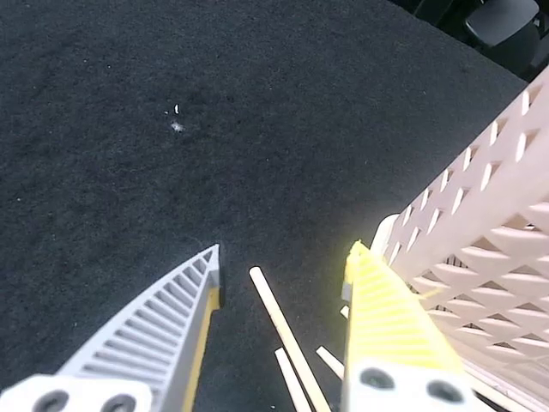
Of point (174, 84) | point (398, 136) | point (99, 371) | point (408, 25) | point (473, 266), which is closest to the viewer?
point (99, 371)

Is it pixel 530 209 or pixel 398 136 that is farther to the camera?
pixel 398 136

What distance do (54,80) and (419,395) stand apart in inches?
9.45

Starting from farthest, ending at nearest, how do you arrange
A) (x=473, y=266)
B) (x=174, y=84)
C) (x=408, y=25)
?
(x=408, y=25)
(x=174, y=84)
(x=473, y=266)

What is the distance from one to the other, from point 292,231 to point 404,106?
5.93 inches

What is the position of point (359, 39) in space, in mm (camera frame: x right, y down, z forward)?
(80, -135, 328)

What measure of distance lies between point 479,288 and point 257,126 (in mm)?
156

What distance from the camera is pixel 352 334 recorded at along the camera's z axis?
95mm

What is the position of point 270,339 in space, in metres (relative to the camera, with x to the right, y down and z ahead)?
(0.003, 0.064, 0.181)

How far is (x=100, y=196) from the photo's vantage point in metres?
0.197

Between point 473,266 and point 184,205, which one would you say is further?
point 184,205

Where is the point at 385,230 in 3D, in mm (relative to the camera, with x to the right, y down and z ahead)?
(70, 17, 226)

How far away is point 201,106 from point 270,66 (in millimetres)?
68

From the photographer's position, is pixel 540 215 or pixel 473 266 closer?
pixel 540 215

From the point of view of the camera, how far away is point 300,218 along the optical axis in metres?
0.220

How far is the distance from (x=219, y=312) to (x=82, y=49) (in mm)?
184

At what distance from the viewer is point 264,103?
261 millimetres

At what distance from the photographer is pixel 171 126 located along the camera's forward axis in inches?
9.11

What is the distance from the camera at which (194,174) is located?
218 millimetres

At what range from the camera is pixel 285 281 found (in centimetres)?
19.8

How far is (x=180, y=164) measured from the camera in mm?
219

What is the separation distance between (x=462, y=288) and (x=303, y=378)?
79mm

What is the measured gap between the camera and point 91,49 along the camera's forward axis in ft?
0.807
